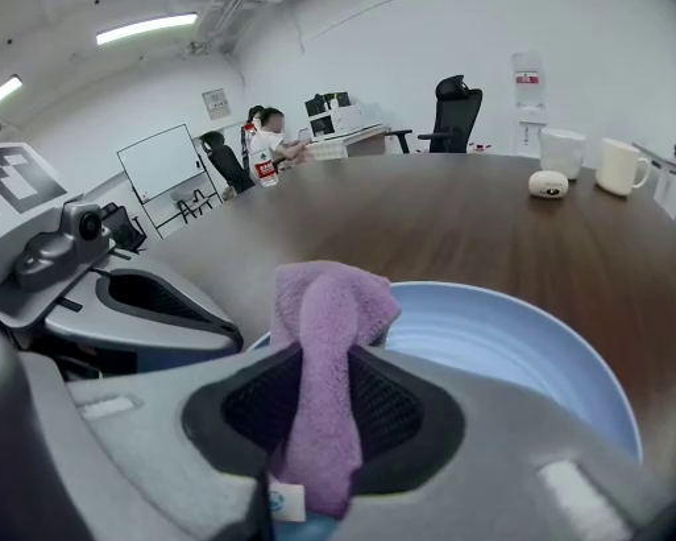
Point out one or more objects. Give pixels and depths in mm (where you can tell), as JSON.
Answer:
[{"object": "cloth", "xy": [324, 323], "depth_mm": 104}, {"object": "plate", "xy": [514, 350]}]

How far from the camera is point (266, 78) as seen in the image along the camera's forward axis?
250.8 cm

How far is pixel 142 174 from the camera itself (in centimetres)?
209.6

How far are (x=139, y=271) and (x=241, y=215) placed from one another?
1.340 feet

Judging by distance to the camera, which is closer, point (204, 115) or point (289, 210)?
point (289, 210)

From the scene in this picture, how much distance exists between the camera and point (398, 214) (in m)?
0.292

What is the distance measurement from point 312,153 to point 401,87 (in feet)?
4.606

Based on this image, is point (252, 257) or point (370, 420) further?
point (252, 257)

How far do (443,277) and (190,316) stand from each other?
0.210 meters

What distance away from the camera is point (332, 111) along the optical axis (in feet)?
4.975

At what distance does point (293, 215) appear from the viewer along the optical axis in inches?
14.93

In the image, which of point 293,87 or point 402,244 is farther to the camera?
point 293,87

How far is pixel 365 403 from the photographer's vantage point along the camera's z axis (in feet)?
0.301

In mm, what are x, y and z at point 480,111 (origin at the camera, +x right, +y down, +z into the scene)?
(1483, -1533, 1411)

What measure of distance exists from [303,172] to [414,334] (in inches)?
27.83

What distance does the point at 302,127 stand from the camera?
2.870m

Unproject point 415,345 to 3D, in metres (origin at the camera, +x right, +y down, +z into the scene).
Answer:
(0.056, 0.054, 0.137)

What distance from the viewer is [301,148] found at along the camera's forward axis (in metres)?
1.792
